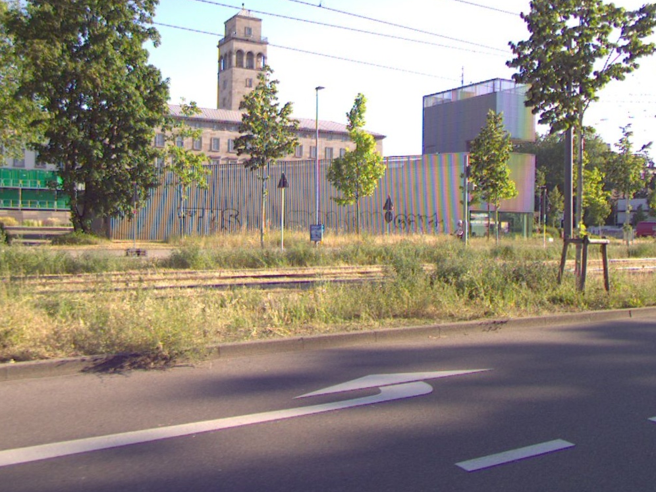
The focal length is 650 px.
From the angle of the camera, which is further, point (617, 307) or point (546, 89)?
point (546, 89)

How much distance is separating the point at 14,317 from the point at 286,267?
9502mm

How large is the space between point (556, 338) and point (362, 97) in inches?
1357

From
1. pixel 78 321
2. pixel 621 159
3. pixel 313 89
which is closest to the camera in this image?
pixel 78 321

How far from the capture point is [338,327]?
24.2ft

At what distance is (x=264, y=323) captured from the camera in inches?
292

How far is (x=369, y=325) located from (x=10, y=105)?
39.0 m

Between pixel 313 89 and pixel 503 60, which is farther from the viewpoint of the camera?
pixel 313 89

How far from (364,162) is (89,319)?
3508 cm

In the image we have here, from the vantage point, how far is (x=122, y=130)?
115 ft

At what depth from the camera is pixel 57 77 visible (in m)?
30.2

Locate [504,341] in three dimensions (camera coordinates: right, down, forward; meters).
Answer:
(1.95, 1.02, 7.55)

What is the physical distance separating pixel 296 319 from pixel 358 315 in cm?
90

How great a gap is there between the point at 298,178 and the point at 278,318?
129 ft

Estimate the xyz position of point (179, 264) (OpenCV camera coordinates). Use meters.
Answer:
(-3.69, 0.44, 15.81)

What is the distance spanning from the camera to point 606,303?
33.8 feet

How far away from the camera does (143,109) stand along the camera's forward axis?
110ft

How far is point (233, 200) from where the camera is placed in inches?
1723

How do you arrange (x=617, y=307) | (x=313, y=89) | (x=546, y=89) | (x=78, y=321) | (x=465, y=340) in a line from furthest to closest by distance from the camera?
(x=313, y=89) > (x=546, y=89) > (x=617, y=307) > (x=465, y=340) > (x=78, y=321)

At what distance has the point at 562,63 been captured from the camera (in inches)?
445

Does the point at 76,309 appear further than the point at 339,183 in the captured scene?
No

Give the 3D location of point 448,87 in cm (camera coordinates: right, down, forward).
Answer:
(1097, -1402, 6064)

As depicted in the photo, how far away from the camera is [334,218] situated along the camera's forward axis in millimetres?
48195
